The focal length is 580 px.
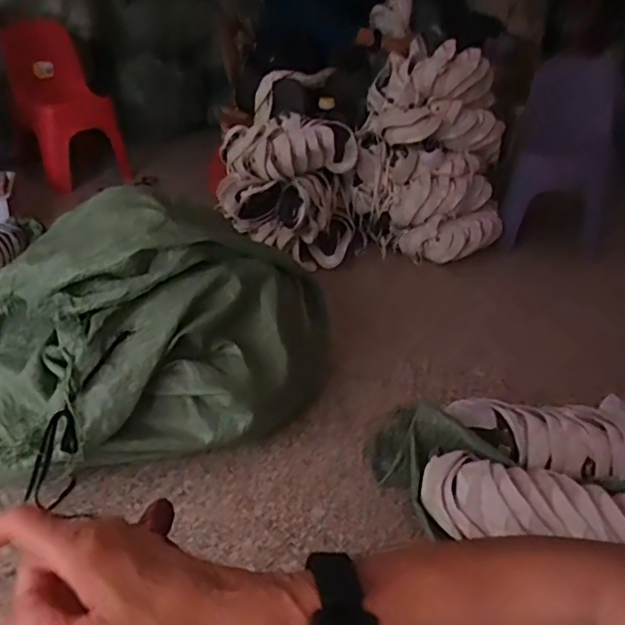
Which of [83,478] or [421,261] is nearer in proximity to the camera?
[83,478]

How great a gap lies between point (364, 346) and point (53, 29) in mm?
1702

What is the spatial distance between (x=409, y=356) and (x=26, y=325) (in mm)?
821

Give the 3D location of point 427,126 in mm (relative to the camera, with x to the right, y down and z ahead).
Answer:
(315, -508, 1599)

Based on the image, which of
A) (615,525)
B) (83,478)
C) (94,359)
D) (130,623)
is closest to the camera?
(130,623)

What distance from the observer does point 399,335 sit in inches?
55.79

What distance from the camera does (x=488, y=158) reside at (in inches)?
69.69

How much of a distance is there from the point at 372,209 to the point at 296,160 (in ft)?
1.08

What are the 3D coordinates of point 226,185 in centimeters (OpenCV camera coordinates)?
(-24.9, -36.6, 168.7)

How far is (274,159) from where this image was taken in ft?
5.38

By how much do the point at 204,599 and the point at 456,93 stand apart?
1606mm

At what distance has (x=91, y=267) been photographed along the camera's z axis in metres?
1.00

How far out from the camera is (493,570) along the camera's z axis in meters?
0.32

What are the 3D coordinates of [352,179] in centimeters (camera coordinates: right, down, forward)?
(12.2, -40.1, 176.3)

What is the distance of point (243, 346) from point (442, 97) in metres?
0.98

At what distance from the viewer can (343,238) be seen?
5.826 ft

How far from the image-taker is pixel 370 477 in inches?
41.93

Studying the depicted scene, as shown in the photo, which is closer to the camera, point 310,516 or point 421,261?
point 310,516

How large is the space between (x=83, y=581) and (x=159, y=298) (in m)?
0.76

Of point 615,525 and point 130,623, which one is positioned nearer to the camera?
point 130,623

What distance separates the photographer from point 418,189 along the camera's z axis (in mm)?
1723

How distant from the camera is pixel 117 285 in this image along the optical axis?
1009 millimetres

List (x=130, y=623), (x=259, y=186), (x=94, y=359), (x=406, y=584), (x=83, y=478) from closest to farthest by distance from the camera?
(x=130, y=623)
(x=406, y=584)
(x=94, y=359)
(x=83, y=478)
(x=259, y=186)
